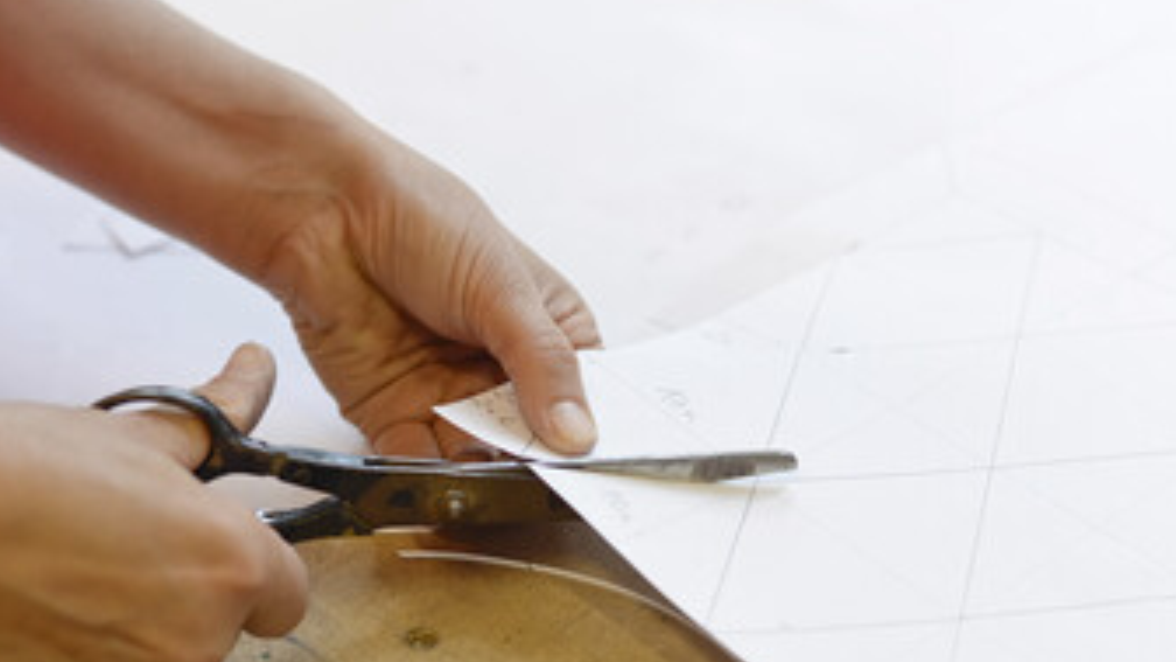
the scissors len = 222 mm
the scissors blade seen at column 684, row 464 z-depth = 852 mm
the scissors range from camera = 843 mm
